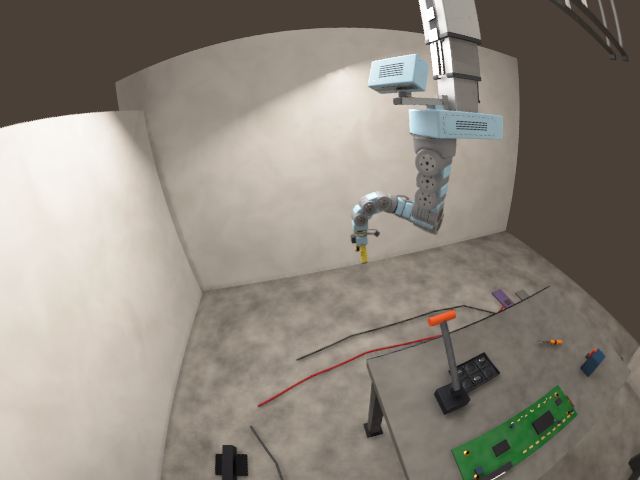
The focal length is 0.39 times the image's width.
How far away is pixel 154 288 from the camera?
1618mm

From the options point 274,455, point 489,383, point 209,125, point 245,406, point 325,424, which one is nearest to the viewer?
point 489,383

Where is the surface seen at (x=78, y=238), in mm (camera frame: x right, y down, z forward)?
(-1287, -8, 890)

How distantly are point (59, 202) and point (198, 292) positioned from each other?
1.860 metres

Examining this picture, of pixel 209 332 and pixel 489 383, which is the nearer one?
pixel 489 383

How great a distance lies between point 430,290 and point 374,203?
151.9cm

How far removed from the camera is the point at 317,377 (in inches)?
62.12

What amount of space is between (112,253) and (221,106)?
1.432 metres

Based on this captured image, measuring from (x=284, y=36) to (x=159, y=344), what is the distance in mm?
2636

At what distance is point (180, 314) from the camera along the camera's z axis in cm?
194.2

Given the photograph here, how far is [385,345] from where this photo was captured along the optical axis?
1749mm

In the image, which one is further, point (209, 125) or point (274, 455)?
point (209, 125)

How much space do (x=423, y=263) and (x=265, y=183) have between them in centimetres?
185.0

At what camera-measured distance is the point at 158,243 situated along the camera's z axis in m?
1.802

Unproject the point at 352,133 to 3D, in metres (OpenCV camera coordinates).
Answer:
(0.290, -0.951, 2.083)

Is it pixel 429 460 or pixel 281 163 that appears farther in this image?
pixel 281 163

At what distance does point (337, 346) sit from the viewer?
1.807m

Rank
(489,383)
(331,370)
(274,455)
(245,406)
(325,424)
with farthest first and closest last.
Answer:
1. (331,370)
2. (245,406)
3. (325,424)
4. (274,455)
5. (489,383)

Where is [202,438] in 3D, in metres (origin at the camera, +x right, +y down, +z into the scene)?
(-0.771, 1.302, 1.147)

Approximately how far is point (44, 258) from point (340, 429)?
1832 millimetres

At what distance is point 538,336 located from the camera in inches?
28.50

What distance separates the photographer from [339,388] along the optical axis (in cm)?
147.9

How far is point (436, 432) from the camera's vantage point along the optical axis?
546 millimetres
